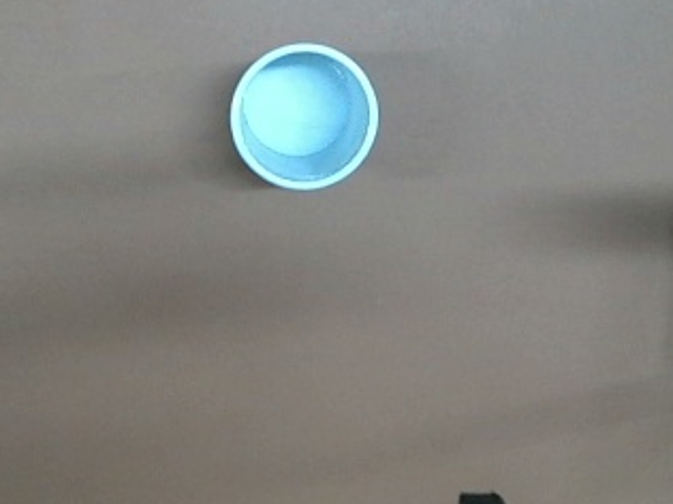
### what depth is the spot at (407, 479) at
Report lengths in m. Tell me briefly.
Around 0.676 m.

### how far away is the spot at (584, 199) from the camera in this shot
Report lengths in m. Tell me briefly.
Depth: 0.630 m.

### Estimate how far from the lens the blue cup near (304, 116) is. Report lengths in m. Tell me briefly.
0.593 m from the camera.

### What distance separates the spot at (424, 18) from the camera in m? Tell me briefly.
Maybe 0.588 m.

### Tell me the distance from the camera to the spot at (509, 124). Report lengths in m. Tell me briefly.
About 0.612 m.

